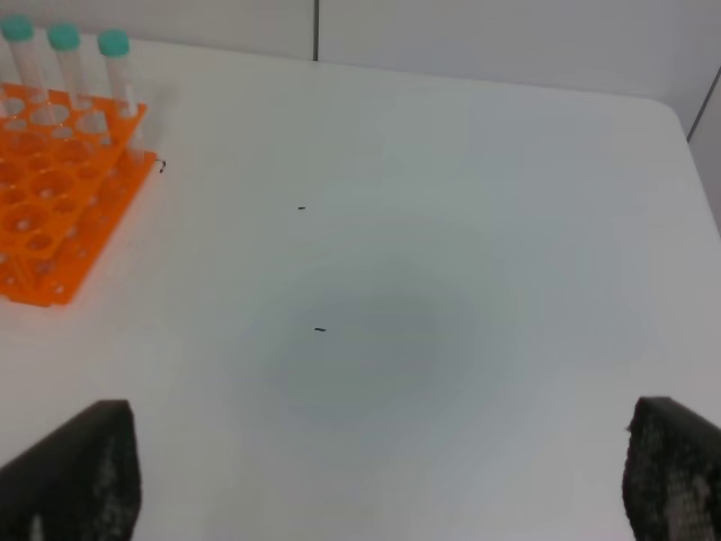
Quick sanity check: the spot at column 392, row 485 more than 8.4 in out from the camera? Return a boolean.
True

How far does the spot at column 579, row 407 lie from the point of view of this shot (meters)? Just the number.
0.448

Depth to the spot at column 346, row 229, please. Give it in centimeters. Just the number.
53.7

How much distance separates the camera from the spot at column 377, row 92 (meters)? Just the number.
0.662

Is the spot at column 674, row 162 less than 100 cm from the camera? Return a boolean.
True

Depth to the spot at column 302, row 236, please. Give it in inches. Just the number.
20.8

